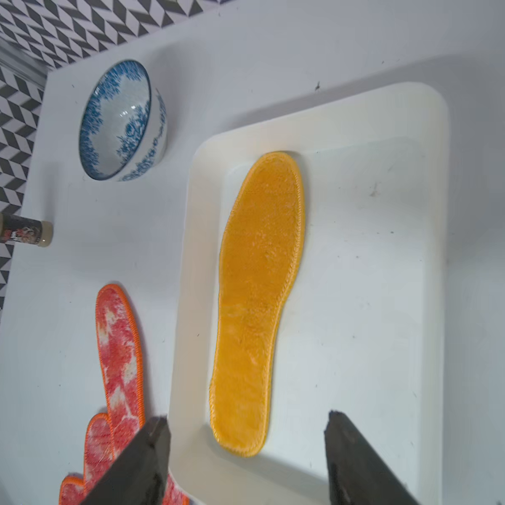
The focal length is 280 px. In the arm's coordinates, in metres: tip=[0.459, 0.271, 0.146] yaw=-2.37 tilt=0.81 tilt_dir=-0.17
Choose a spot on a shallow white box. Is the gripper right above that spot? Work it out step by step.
Shallow white box: pixel (359, 354)
Spot straight below the gripper: (226, 423)
Offset right in the picture: about 0.025 m
Offset up in the picture: about 0.008 m
Picture right, in the arm's axes = (cos(yaw), sin(yaw)) = (cos(-2.37), sin(-2.37)) = (-0.717, -0.697)
Picture up, in the arm's axes = (-sin(yaw), cos(yaw)) = (0.697, -0.717)
Move = offset right * picture right + offset up * picture up = 0.025 * (-0.717, -0.697) + 0.008 * (0.697, -0.717) = (-0.012, -0.023) m
Target = tip + move = (0.459, 0.271) + (-0.012, -0.023) = (0.447, 0.248) m
Distance to move = sqrt((-0.012)^2 + (-0.023)^2) = 0.026 m
Lined up (within 0.02 m)? 0.026 >= 0.02, so no
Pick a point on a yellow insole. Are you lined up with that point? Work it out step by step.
Yellow insole: pixel (263, 235)
Spot straight below the gripper: (226, 423)
Offset right in the picture: about -0.042 m, after correcting for the viewing angle (in raw pixels, the point is right of the landing spot)
Offset up in the picture: about 0.095 m
Picture right, in the arm's axes = (cos(yaw), sin(yaw)) = (cos(-2.37), sin(-2.37)) = (-0.717, -0.697)
Picture up, in the arm's axes = (-sin(yaw), cos(yaw)) = (0.697, -0.717)
Move = offset right * picture right + offset up * picture up = -0.042 * (-0.717, -0.697) + 0.095 * (0.697, -0.717) = (0.096, -0.039) m
Target = tip + move = (0.459, 0.271) + (0.096, -0.039) = (0.555, 0.232) m
Distance to move = sqrt(0.096^2 + (-0.039)^2) = 0.104 m
Lined up (within 0.02 m)? 0.104 >= 0.02, so no
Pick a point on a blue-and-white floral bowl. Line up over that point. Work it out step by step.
Blue-and-white floral bowl: pixel (123, 127)
Spot straight below the gripper: (226, 423)
Offset right in the picture: about -0.228 m
Offset up in the picture: about 0.248 m
Picture right, in the arm's axes = (cos(yaw), sin(yaw)) = (cos(-2.37), sin(-2.37)) = (-0.717, -0.697)
Picture up, in the arm's axes = (-sin(yaw), cos(yaw)) = (0.697, -0.717)
Move = offset right * picture right + offset up * picture up = -0.228 * (-0.717, -0.697) + 0.248 * (0.697, -0.717) = (0.336, -0.019) m
Target = tip + move = (0.459, 0.271) + (0.336, -0.019) = (0.795, 0.252) m
Distance to move = sqrt(0.336^2 + (-0.019)^2) = 0.337 m
Lined up before the move (within 0.02 m)? 0.337 >= 0.02, so no
